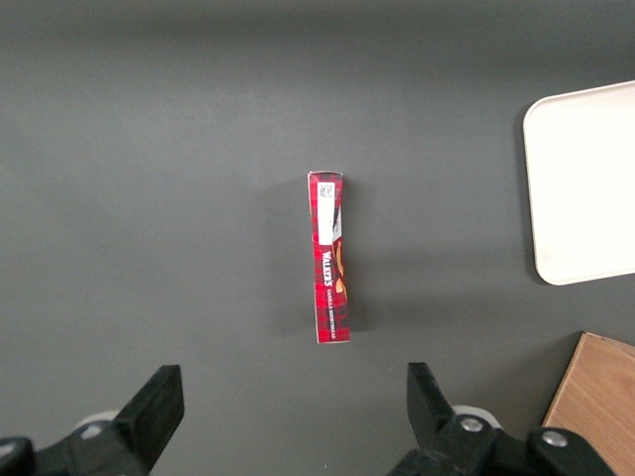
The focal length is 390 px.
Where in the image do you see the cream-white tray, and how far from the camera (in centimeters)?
(585, 178), 53.7 centimeters

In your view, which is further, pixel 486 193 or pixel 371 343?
pixel 371 343

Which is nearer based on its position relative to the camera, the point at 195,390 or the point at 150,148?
the point at 150,148

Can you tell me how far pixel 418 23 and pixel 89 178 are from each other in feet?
1.667

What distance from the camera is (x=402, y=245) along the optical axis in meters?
0.561

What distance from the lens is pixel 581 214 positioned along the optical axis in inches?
21.47

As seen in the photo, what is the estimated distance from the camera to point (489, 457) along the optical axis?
0.309 feet

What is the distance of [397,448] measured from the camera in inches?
24.07

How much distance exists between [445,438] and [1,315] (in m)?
0.719

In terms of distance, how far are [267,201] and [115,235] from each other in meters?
0.232

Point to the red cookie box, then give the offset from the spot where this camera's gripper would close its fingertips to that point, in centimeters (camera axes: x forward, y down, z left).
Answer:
[330, 259], offset (31.4, -3.2, -2.5)

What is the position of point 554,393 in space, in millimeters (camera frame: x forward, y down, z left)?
(593, 233, -363)

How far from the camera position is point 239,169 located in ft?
1.795

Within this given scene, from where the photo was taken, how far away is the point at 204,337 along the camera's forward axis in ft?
1.931

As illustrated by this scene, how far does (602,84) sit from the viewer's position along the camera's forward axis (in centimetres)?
52.0

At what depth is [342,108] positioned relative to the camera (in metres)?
0.531

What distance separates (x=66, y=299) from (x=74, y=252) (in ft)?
0.251

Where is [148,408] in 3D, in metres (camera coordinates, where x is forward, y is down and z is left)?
(0.119, 0.051, 0.054)

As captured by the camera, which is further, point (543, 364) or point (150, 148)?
point (543, 364)
